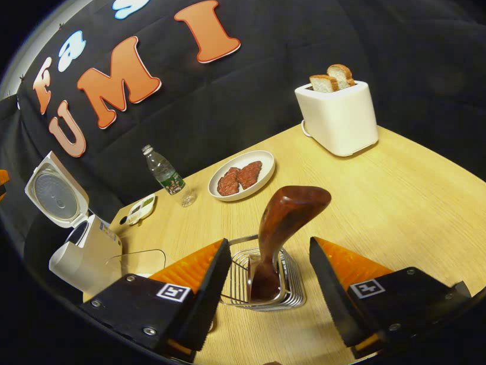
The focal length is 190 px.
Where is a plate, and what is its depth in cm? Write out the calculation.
Location: (260, 155)
Opposite edges: (209, 193), (274, 160)
Span in pixels = √((274 − 209)² + (193 − 160)²) = 73 px
Real span ≈ 20.0 cm
Depth = focal length × real span ÷ span in pixels = 190 × 20.0 ÷ 73 = 52.1 cm
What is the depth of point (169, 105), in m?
0.586
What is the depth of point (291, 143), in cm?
57.2
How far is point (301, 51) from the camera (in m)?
0.561
